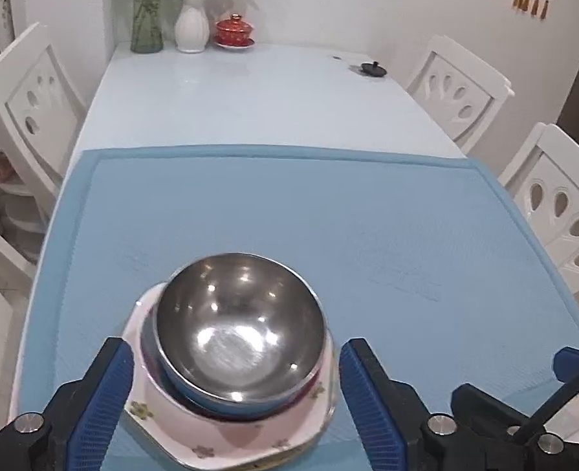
Query: The spot at (122, 87) and the spot at (399, 110): how much farther off is the second one in millimetres? No need to be exact.
Result: 134 millimetres.
Query: The spot at (411, 406) and the spot at (552, 156): how much farther off is the second one in millimetres? No need to be exact.
Result: 547 millimetres.
Query: The spot at (428, 367) and the spot at (205, 4): how much farther off is the second one in millimetres? No need to be exact.
Result: 468 millimetres.
Query: Where along the depth axis is the spot at (165, 262), counting from the camera in millimetres? No need to be exact.
Result: 420 millimetres.
Query: How far is the spot at (205, 4) to the spot at (411, 406) in millimetres? No need to be exact.
Result: 1010 millimetres.
Query: how far the spot at (552, 156) from the spot at (399, 110)
Use millimetres. No need to be exact.
Result: 367 millimetres.
Query: Determine the distance from the spot at (122, 87) to the spot at (428, 367). Use millimetres. No need to be exact.
Result: 742 millimetres.
